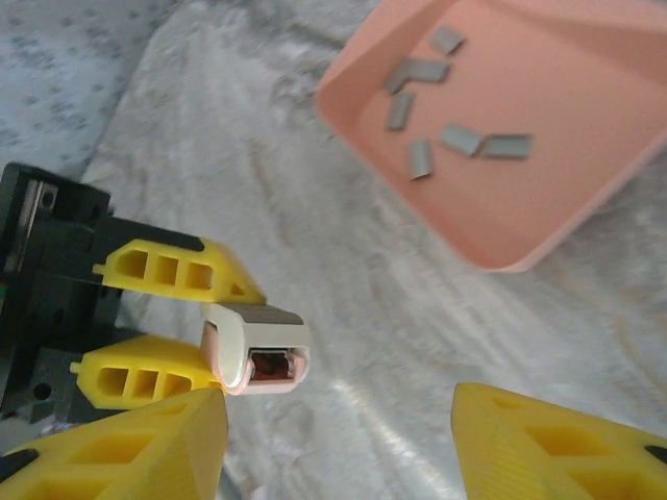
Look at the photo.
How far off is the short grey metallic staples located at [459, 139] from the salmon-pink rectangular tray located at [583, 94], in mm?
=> around 67 mm
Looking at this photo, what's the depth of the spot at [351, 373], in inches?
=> around 10.3 in
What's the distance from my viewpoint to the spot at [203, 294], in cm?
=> around 16.4 cm
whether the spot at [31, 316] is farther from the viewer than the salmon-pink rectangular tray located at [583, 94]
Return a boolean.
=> false
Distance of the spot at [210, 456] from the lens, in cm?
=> around 8.3 cm
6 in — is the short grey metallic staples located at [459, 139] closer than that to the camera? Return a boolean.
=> false
